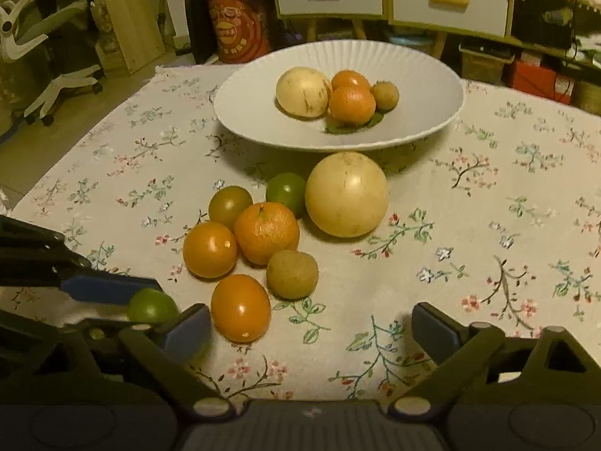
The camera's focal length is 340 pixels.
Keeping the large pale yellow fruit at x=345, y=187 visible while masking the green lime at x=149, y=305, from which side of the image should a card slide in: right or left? left
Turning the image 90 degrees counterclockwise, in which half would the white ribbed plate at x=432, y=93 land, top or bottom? top
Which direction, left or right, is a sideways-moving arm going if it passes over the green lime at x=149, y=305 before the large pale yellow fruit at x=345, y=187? right
